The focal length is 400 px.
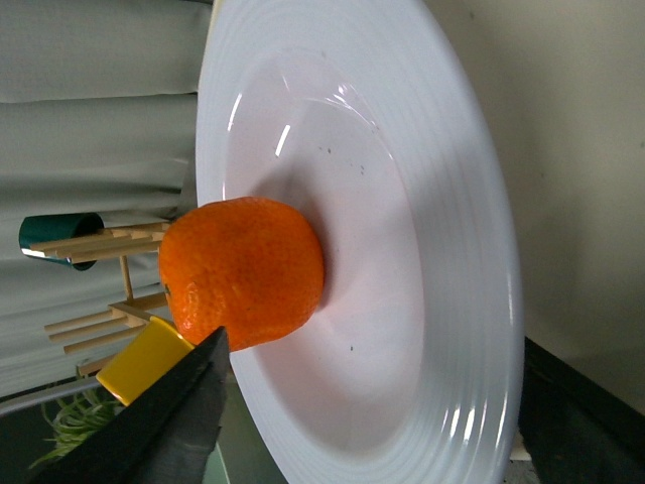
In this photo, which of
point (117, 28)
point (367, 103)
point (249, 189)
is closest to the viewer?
point (367, 103)

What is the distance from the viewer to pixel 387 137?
9.6 centimetres

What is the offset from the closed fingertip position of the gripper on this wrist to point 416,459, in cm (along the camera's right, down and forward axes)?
(1.7, 3.4, 0.6)

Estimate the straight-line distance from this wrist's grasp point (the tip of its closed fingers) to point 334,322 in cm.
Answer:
9.2

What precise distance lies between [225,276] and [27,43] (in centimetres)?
20.8

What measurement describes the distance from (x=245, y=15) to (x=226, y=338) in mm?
123

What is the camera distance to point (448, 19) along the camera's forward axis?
0.104 metres

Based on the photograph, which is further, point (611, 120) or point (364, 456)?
point (364, 456)

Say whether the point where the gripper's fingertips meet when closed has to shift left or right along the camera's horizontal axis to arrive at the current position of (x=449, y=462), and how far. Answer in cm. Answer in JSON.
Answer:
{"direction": "right", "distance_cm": 2.1}

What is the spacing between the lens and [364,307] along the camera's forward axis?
0.167 meters

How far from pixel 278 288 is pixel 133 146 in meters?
0.282

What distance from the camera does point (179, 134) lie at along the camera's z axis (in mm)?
378

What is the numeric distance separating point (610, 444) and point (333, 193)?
12.8cm

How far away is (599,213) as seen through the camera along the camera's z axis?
81mm

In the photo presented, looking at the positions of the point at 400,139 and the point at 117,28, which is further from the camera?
the point at 117,28

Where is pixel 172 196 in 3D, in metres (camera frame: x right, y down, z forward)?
(-0.191, -0.065, 0.508)

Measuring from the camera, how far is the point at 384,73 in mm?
93

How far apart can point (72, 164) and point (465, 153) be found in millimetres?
384

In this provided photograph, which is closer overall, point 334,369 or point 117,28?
point 334,369

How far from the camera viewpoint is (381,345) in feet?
0.529

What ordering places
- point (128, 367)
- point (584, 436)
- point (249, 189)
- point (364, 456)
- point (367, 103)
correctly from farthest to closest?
point (128, 367), point (249, 189), point (364, 456), point (367, 103), point (584, 436)

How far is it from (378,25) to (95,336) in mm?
507

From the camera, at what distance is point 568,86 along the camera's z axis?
0.267 ft

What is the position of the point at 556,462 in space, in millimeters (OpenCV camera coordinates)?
(48, 44, 82)

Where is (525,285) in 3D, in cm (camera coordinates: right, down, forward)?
(5.1, 1.0, 10.0)

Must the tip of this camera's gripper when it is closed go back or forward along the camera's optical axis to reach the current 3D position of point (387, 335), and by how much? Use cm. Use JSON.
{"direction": "forward", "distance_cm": 5.6}

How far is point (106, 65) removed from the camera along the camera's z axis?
269mm
